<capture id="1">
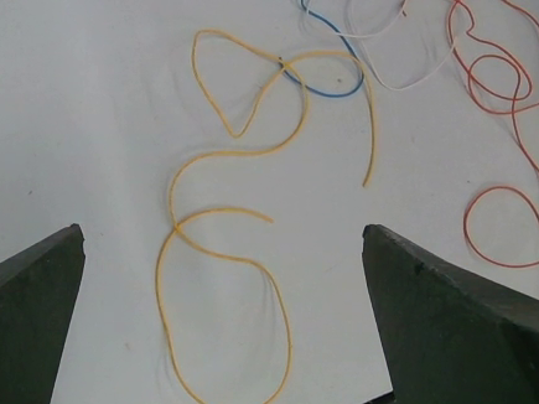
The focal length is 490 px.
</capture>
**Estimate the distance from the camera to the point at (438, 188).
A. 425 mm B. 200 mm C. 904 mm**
A

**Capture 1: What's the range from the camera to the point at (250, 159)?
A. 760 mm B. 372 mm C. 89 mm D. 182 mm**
B

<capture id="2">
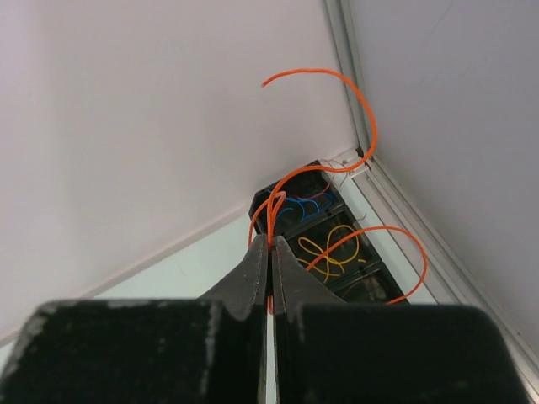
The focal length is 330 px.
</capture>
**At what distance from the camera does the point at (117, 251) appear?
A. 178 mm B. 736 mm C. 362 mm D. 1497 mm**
B

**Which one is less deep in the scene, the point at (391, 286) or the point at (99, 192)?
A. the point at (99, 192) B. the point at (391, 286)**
B

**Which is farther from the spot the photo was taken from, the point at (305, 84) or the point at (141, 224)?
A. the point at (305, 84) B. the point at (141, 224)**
B

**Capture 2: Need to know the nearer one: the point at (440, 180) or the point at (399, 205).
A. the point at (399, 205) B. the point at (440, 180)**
B

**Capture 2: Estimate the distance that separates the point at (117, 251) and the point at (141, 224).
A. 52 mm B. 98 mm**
B

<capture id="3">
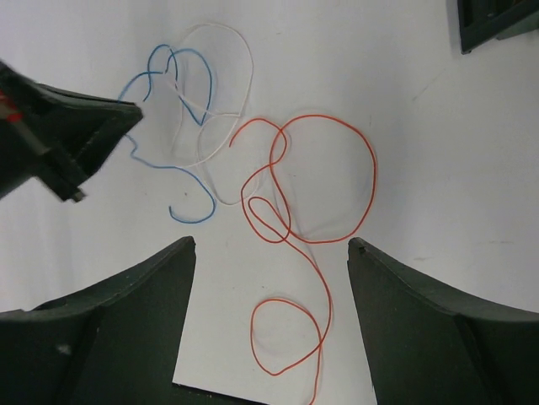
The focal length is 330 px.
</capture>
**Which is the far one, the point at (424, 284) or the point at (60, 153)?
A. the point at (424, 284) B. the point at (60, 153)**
B

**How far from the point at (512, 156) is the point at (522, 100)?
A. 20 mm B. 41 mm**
B

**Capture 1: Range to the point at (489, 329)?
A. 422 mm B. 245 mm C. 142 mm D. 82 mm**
D

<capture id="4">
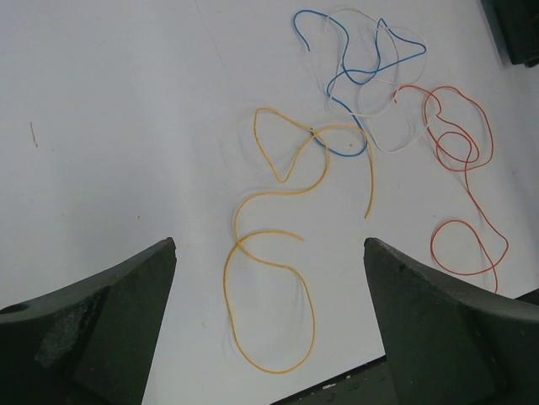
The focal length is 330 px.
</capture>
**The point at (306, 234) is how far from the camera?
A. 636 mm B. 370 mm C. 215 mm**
B

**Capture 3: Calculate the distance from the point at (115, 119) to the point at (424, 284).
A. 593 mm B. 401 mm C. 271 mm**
C

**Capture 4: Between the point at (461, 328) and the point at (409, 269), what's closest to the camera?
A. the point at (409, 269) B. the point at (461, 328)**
B

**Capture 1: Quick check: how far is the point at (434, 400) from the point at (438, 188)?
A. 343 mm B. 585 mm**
A

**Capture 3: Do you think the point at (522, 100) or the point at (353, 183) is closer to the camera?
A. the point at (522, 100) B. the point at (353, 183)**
A

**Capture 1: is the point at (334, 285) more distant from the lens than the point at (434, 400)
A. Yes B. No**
A

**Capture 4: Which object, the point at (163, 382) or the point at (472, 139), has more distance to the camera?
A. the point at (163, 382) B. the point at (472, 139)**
B

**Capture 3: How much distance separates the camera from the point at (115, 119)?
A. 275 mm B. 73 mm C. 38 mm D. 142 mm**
A

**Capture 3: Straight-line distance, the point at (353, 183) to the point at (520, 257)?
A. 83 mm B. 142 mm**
B

